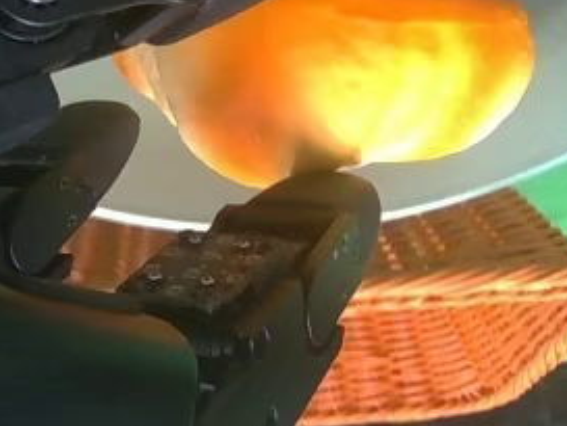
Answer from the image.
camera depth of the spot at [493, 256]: 32.2 centimeters.
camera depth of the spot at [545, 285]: 31.8 centimeters.
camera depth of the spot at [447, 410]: 47.4 centimeters.
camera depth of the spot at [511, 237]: 33.7 centimeters.
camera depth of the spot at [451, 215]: 34.7 centimeters.
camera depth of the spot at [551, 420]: 24.0 centimeters.
